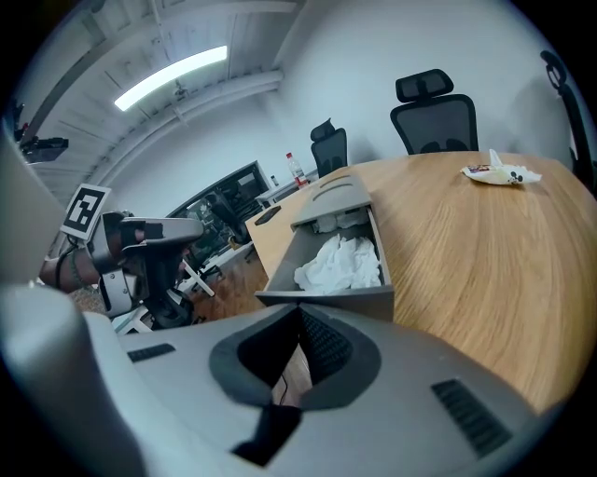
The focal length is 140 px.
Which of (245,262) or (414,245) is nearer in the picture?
(414,245)

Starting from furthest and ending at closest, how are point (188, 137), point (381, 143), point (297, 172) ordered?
point (188, 137) > point (381, 143) > point (297, 172)

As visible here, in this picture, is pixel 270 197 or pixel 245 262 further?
pixel 245 262

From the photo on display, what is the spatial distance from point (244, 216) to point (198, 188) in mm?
1025

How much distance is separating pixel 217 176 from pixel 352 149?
2243mm

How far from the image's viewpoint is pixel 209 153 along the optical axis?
204.1cm

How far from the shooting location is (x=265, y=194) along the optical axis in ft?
7.227

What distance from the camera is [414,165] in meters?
0.388

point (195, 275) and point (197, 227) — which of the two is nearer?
point (197, 227)

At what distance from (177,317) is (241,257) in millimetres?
1592

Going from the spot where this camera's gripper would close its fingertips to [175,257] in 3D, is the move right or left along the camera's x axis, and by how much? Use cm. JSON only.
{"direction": "left", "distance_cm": 16.4}

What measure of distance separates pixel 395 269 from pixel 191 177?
116.82 inches

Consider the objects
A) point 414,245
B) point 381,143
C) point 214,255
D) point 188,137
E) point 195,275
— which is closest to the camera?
point 414,245

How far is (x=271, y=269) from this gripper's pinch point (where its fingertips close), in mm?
162

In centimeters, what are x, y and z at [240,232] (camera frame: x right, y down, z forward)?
(-80.2, -6.2, 185.2)

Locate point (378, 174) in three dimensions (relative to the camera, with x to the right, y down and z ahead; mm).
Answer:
(300, -235, 465)

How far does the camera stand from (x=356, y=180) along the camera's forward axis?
26.3cm

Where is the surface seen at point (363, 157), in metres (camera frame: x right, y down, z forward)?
(0.810, -0.993, 1.542)

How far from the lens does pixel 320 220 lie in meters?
0.196

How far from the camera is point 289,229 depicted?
394 mm

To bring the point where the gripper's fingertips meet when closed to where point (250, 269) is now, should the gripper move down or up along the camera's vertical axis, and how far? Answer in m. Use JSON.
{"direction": "down", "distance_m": 0.411}

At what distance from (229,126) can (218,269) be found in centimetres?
265.0

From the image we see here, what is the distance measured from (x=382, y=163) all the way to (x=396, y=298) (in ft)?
2.311

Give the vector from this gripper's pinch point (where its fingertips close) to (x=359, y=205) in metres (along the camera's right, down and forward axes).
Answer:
(0.083, -0.093, 0.059)

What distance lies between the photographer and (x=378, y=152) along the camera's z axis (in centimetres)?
134.3

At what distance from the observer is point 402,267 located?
0.140 metres

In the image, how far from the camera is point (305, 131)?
6.456 ft
